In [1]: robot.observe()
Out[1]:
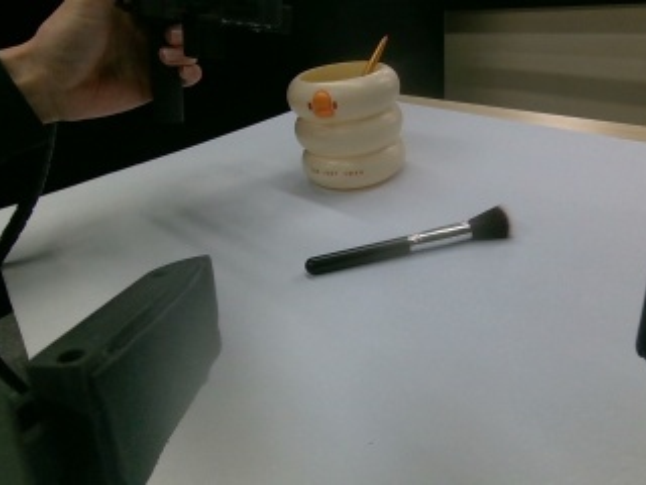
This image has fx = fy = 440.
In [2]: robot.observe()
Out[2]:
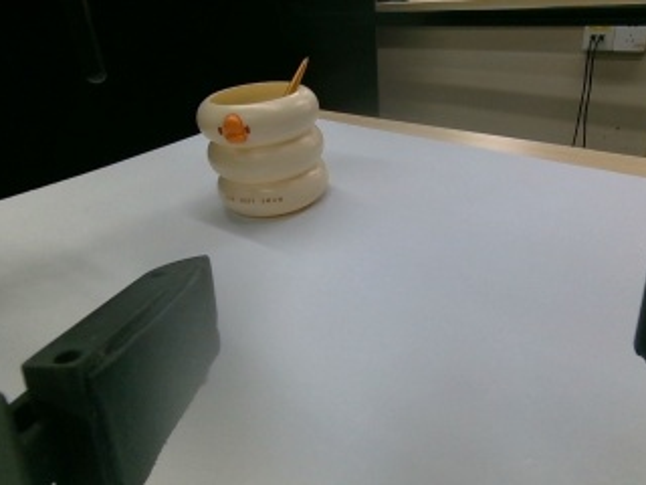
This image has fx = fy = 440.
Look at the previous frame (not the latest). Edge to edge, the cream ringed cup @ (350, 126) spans 3.8 inches.
